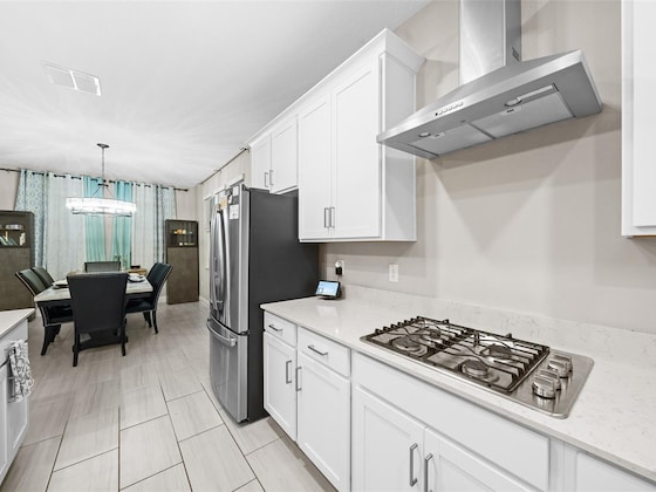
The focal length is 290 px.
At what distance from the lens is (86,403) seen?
2485 mm

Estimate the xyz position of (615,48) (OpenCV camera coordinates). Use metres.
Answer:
(1.12, -0.77, 1.08)

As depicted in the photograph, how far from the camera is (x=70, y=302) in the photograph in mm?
3291

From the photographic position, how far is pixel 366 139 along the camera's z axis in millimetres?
1704

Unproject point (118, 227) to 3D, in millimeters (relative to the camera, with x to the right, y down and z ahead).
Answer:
(-4223, -370, 6139)

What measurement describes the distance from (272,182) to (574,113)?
221 centimetres

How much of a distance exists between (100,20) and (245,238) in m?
1.67

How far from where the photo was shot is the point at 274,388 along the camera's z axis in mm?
2001

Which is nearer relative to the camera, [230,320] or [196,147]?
[230,320]

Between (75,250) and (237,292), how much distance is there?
559 cm

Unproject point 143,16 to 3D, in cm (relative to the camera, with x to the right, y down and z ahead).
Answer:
(-116, -145, 191)

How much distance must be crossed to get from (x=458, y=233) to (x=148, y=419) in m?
2.55

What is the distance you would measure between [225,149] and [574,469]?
4.68 meters

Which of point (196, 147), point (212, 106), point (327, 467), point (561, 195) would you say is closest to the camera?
point (561, 195)

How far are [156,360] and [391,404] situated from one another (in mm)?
3125

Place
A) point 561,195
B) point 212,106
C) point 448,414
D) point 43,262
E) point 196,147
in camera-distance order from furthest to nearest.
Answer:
1. point 43,262
2. point 196,147
3. point 212,106
4. point 561,195
5. point 448,414

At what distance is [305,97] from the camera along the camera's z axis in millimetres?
2193

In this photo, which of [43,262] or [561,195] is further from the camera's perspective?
[43,262]

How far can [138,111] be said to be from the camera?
125 inches

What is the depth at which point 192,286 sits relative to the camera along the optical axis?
649 centimetres

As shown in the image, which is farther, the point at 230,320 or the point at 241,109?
the point at 241,109

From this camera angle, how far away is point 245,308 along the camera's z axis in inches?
81.2

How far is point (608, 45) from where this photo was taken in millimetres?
1092
